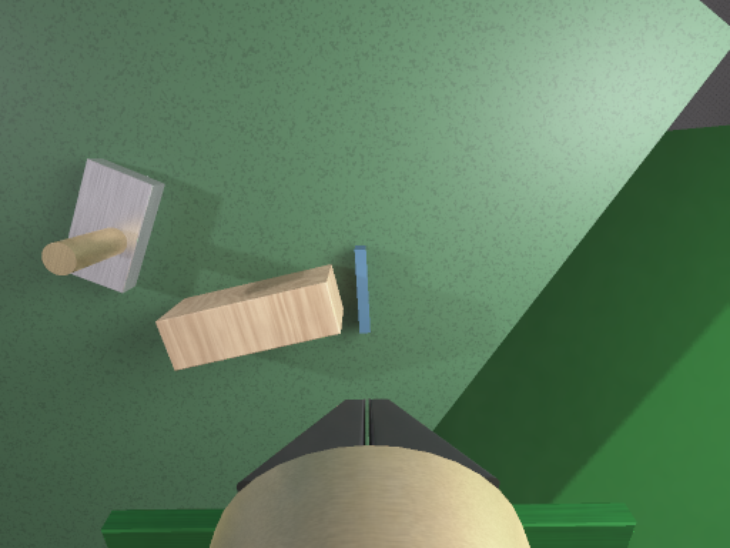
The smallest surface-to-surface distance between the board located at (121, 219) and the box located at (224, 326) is 37 millimeters.
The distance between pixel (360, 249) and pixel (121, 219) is 164 millimeters.
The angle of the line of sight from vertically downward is 15°.
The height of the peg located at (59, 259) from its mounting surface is 54 millimeters.
